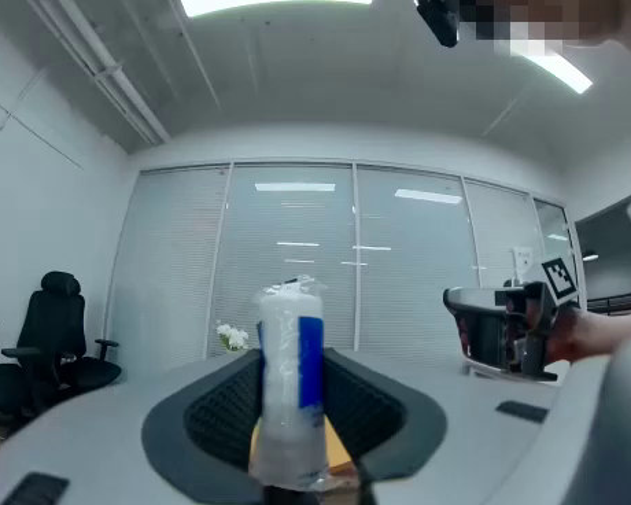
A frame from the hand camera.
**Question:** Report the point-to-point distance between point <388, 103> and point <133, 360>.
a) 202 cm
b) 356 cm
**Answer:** b

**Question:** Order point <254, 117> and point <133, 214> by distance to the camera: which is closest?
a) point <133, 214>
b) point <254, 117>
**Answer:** a

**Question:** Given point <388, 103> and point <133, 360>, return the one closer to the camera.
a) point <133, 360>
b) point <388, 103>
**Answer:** a

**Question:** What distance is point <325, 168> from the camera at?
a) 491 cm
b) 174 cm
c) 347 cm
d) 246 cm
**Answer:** b

